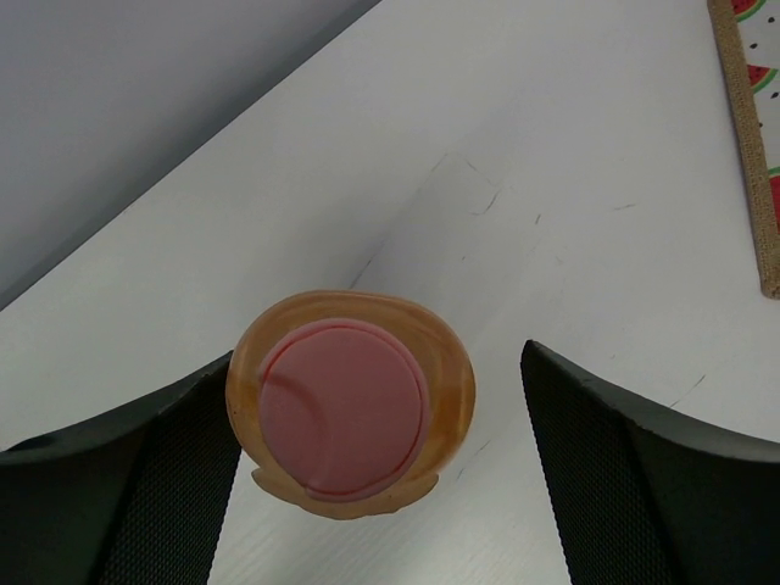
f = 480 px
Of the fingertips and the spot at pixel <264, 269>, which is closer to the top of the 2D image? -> The spot at pixel <264, 269> is nearer the top of the 2D image than the fingertips.
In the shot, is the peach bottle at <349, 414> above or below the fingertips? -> The peach bottle at <349, 414> appears below the fingertips in the shot.
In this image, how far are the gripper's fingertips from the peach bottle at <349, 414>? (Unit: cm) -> I'd put it at 6.7 cm.
